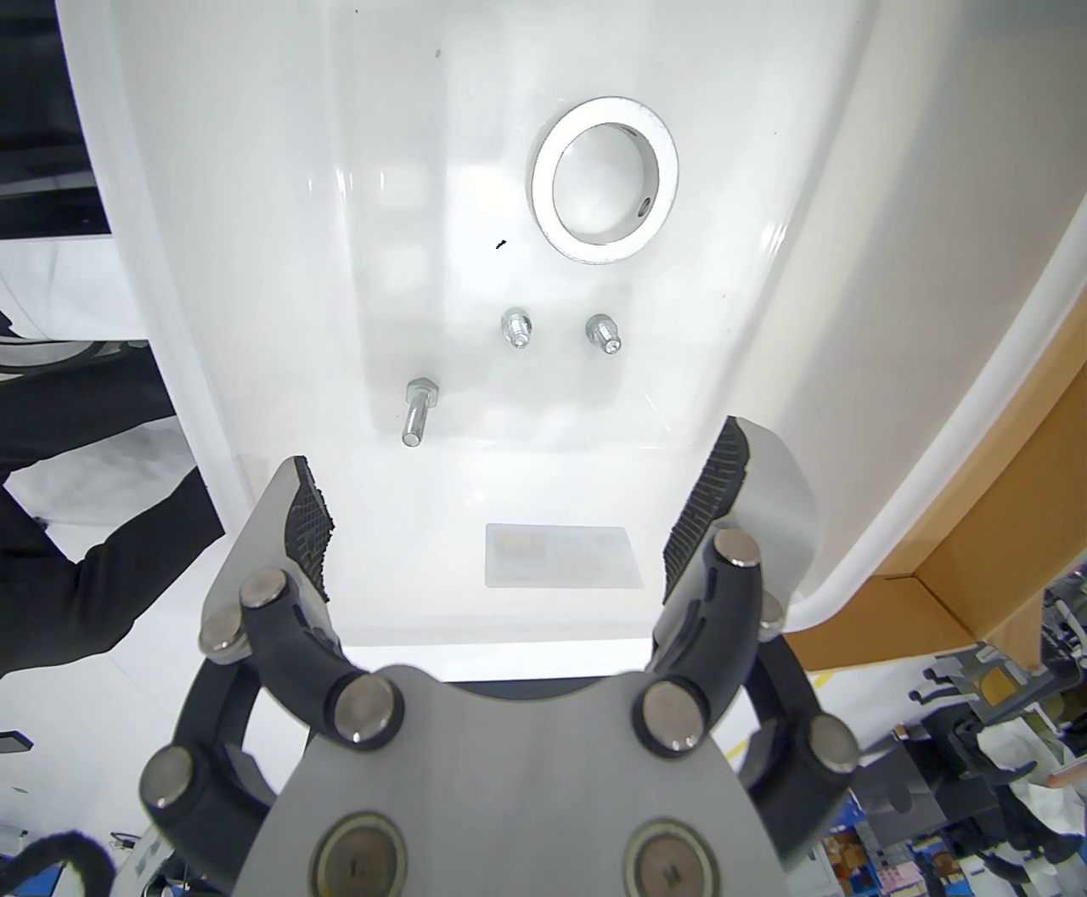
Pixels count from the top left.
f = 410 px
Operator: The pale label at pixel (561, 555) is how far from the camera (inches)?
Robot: 6.4 in from the camera.
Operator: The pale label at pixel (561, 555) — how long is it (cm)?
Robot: Roughly 6.2 cm.
